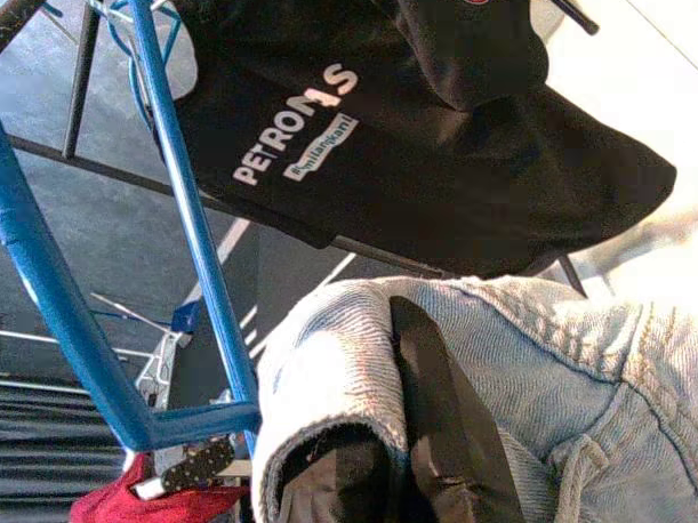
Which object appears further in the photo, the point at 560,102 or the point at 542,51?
the point at 560,102

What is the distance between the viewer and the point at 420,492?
0.061 m

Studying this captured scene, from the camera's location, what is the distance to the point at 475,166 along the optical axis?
24.17 inches

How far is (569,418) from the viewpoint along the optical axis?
0.115 metres

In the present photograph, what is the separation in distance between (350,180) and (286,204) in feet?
0.371

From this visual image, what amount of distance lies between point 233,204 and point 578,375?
65.5 centimetres

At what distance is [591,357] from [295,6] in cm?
43.1

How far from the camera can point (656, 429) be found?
0.114 metres

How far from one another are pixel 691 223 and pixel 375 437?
92.0cm

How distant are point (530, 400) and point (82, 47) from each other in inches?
25.24

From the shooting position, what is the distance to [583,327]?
0.123 m

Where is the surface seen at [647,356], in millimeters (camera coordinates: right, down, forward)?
(76, 24, 118)

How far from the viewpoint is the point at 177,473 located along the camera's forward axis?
3.516 ft

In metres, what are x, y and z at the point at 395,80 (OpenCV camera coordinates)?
(0.051, -0.198, 0.504)

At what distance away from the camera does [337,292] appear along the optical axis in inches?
3.47

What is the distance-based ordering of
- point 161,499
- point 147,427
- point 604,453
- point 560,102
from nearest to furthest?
point 604,453 < point 147,427 < point 560,102 < point 161,499

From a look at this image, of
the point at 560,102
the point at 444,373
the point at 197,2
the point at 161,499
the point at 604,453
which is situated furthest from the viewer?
the point at 161,499

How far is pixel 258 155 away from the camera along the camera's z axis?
630mm

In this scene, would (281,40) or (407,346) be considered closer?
(407,346)

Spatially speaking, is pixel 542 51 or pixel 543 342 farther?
pixel 542 51

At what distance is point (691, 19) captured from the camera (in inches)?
34.61

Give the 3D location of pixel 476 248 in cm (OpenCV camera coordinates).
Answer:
(21.1, -2.1, 76.5)
